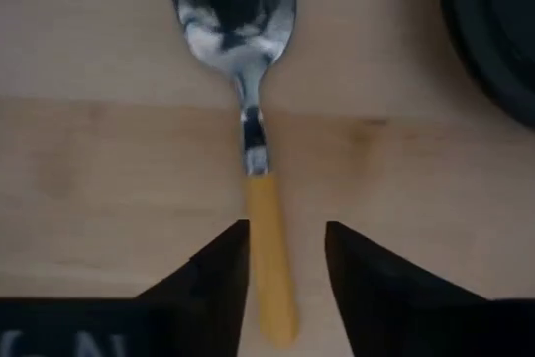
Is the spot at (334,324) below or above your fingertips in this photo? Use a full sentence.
The spot at (334,324) appears below the fingertips in the photo.
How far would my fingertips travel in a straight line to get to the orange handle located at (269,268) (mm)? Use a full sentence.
The orange handle located at (269,268) is located 51 mm from the end effector's fingertips.
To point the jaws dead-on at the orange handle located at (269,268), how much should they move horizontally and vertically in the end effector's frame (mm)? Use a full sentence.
Aligning the claw with the orange handle located at (269,268) in the gripper frame takes 7 mm left and 37 mm down.
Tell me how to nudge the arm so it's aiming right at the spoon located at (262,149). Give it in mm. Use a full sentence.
Depth aside, aligning with the spoon located at (262,149) needs a move of 10 mm left and 22 mm up.
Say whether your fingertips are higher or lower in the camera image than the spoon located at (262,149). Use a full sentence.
In the camera image, the fingertips appear lower than the spoon located at (262,149).
